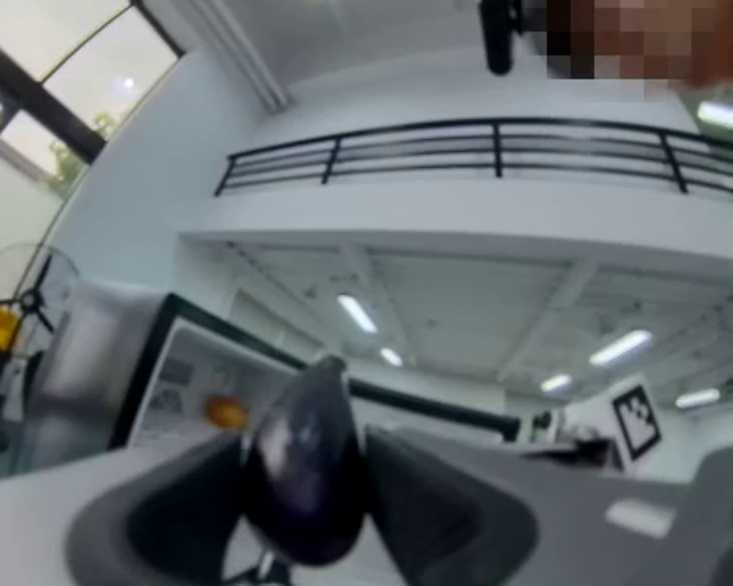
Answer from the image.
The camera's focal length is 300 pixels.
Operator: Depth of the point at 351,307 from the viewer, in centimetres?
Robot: 365.4 cm
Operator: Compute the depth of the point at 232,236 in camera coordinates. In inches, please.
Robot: 106.0 in
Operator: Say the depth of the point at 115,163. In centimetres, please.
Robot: 206.5 cm
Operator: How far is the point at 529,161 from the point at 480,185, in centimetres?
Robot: 64.0 cm
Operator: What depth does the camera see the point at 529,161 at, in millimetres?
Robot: 2226 mm
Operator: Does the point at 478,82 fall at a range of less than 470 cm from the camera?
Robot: yep
